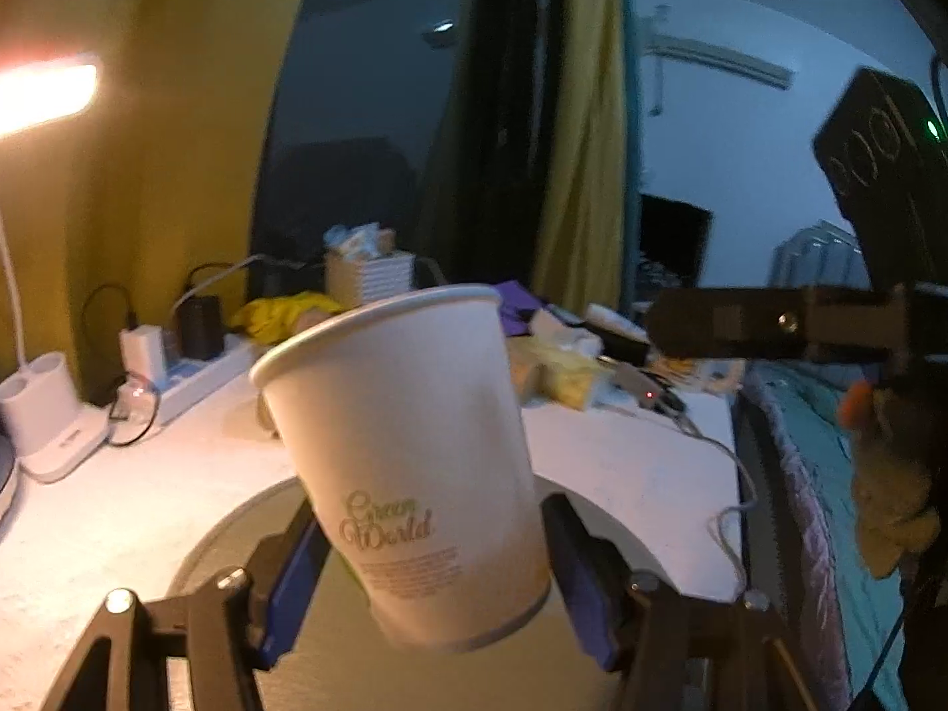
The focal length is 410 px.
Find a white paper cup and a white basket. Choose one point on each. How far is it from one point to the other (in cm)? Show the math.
White paper cup: at (394, 405), depth ≈ 7.6 cm
White basket: at (354, 282), depth ≈ 52.7 cm
Gap across the image ≈ 18.8 cm
Depth gap = 52.7 − 7.6 = 45.1 cm
Straight-line distance = √(gap across the image² + depth gap²) = √(18.8² + 45.1²) = 48.9 cm
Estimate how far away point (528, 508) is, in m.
0.092
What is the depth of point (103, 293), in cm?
30.7
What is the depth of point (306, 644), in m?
0.175
